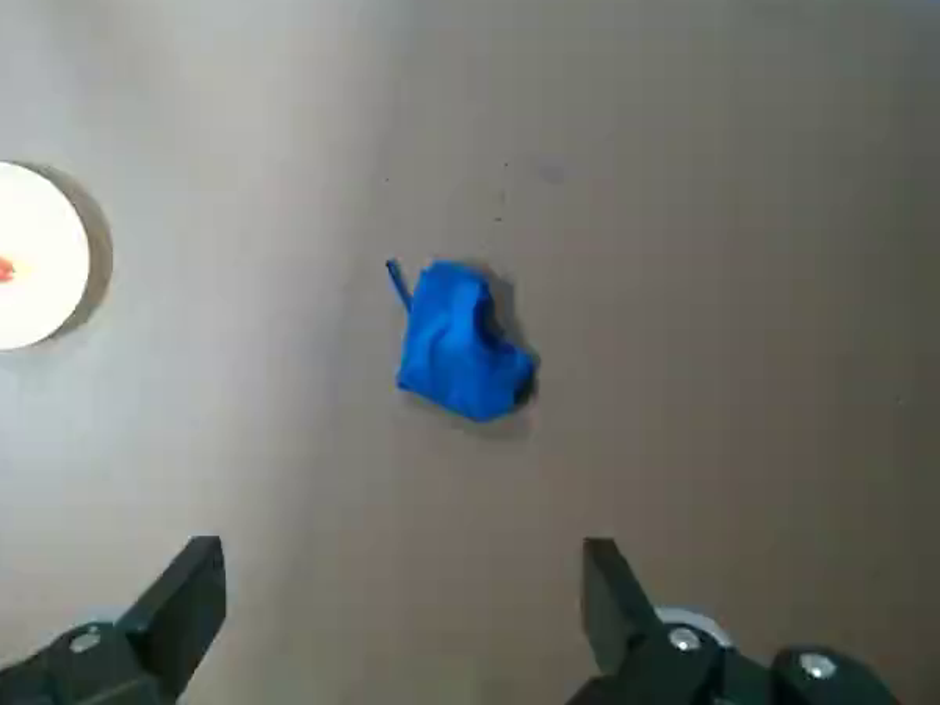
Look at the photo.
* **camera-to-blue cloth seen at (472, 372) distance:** 588 mm
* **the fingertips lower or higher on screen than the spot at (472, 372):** lower
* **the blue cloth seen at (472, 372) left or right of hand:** right
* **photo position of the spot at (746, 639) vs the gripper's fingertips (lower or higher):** lower
